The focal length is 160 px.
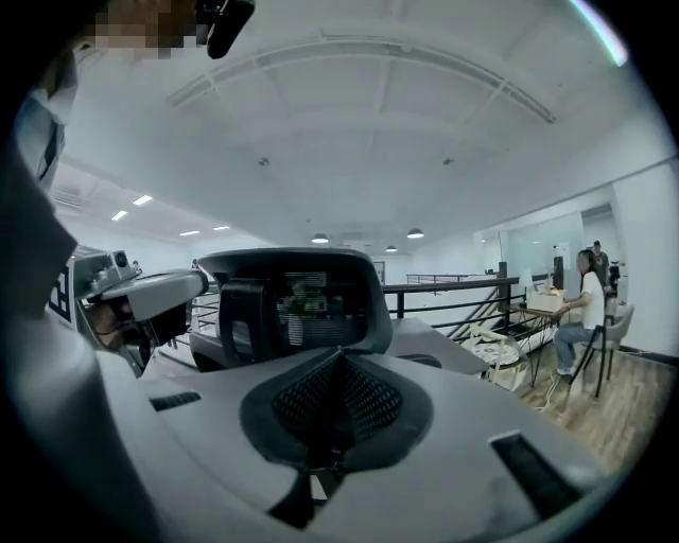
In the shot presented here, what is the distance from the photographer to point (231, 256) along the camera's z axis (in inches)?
7.58

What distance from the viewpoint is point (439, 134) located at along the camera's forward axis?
1.997 m

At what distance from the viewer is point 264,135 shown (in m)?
2.084

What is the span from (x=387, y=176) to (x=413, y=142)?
1.112 m

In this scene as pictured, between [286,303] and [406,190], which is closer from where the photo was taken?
[286,303]

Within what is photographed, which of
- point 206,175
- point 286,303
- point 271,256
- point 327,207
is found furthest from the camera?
point 327,207

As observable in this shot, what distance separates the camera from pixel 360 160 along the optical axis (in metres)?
2.939

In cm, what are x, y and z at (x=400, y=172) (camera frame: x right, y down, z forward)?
(133.5, -217.5, 321.9)

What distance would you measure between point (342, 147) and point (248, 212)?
2.442 m

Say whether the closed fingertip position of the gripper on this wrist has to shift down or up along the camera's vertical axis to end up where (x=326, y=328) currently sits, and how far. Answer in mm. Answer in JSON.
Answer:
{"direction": "down", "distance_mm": 38}

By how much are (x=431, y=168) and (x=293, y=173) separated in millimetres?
3097

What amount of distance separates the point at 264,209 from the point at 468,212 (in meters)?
5.147

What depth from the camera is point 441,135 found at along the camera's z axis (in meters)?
2.004

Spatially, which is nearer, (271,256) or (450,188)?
(271,256)

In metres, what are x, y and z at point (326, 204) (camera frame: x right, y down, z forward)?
(-0.474, -1.906, 4.606)

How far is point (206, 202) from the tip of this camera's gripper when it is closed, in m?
3.283

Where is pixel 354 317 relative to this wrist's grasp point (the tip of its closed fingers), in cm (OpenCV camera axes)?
(2.6, 2.2, 12.5)

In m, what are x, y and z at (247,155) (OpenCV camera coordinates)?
(-1.828, -2.177, 2.457)

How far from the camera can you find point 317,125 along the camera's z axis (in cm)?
205.1

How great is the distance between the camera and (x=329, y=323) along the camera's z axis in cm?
22.9

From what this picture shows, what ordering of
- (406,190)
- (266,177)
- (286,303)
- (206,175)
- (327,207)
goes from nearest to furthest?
1. (286,303)
2. (206,175)
3. (266,177)
4. (406,190)
5. (327,207)

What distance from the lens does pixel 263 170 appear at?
9.816 feet

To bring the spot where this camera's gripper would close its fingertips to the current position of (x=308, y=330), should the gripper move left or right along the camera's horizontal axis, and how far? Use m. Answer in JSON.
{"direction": "left", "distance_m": 0.043}

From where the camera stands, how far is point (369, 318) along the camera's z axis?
230 millimetres

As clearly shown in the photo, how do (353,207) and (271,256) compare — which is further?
(353,207)

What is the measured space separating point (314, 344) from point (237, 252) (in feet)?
0.554

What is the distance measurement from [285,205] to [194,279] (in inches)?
200.00
